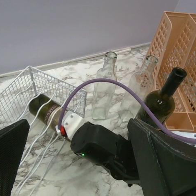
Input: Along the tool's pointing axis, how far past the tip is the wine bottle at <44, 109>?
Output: Approx. 22 cm.
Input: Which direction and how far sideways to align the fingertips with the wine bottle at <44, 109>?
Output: Left by 11 cm.
